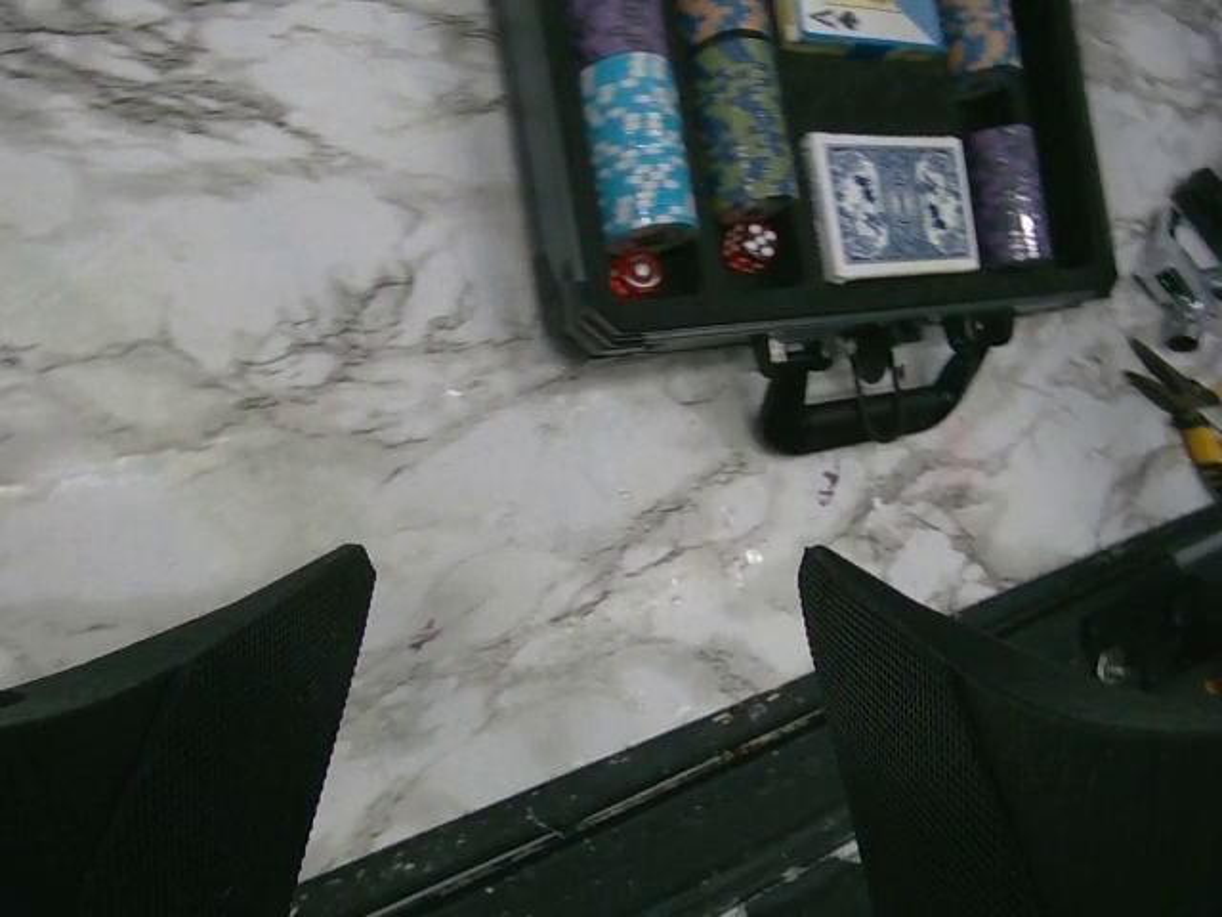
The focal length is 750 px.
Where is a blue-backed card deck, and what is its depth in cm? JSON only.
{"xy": [892, 199], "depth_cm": 34.4}
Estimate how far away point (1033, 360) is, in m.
0.465
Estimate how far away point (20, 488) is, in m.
0.255
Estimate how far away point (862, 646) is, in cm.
11.1
